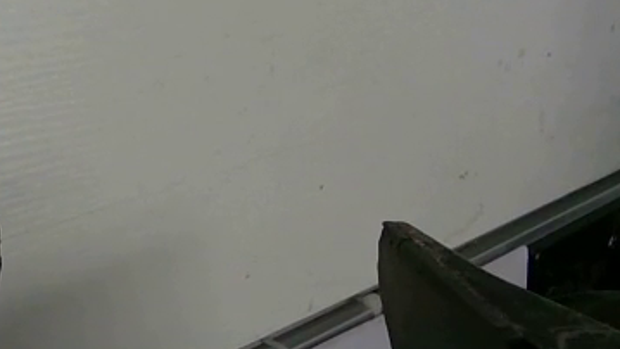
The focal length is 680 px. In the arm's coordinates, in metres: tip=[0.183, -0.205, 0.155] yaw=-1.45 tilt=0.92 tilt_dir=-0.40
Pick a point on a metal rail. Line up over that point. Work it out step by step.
Metal rail: at (275, 342)
Where the gripper would land: (5, 165)
Offset right in the picture: about 0.135 m
Offset up in the picture: about -0.102 m
Picture right, in the arm's axes = (cos(yaw), sin(yaw)) = (cos(-1.45), sin(-1.45)) = (0.121, -0.993)
Picture up, in the arm's axes = (-sin(yaw), cos(yaw)) = (0.993, 0.121)
Move = offset right * picture right + offset up * picture up = 0.135 * (0.121, -0.993) + (-0.102) * (0.993, 0.121) = (-0.085, -0.146) m
Target = tip + move = (0.183, -0.205) + (-0.085, -0.146) = (0.098, -0.351) m
Distance to move = sqrt((-0.085)^2 + (-0.146)^2) = 0.169 m
Lined up to begin with (within 0.02 m)? 0.169 >= 0.02, so no
